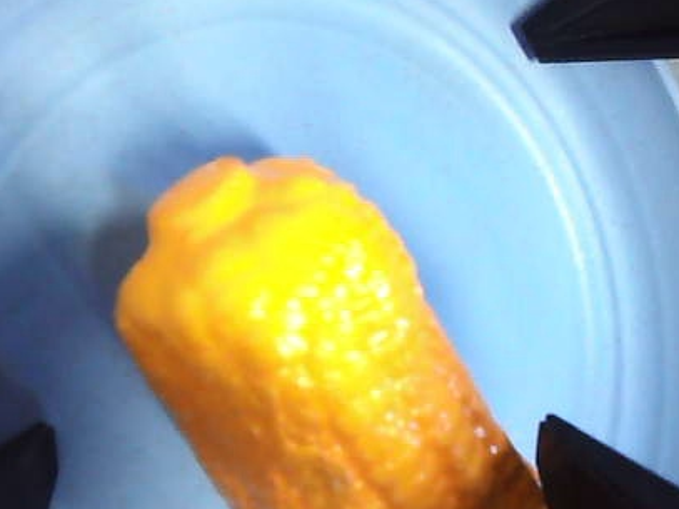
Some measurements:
corn visible = Yes.
closest to lens, the point at <653, 294> or the point at <252, 352> = The point at <252, 352>.
